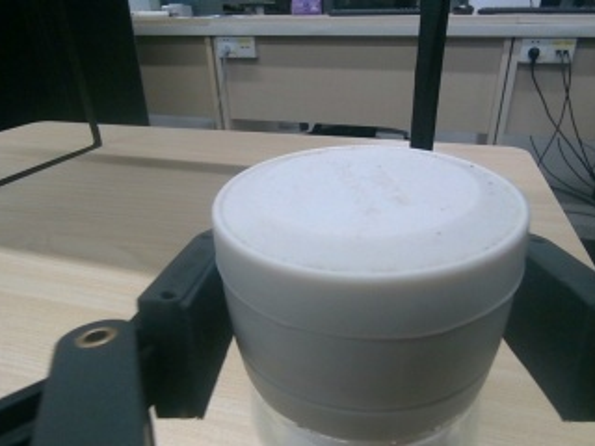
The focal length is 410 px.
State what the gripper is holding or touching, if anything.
The gripper's jaws are on either side of a round white lid on a clear container, and appear to be gripping it.
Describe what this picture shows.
A dark gripper is around the white lid of a clear container above a light wood table, with desks, wall sockets and cables in the background.
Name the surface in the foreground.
A light wood tabletop
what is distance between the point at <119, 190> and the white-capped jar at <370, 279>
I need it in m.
That's roughly 0.424m.
